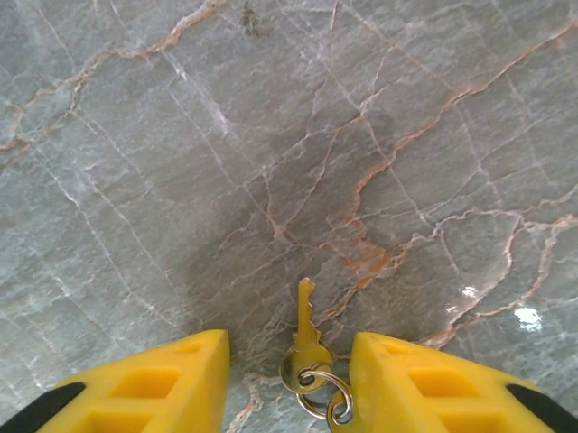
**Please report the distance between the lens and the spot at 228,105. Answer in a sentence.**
I'd say 0.084 m.

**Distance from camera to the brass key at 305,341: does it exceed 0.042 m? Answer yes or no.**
yes

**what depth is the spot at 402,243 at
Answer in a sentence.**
It's about 0.085 m away.

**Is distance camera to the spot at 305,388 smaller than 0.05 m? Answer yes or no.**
no

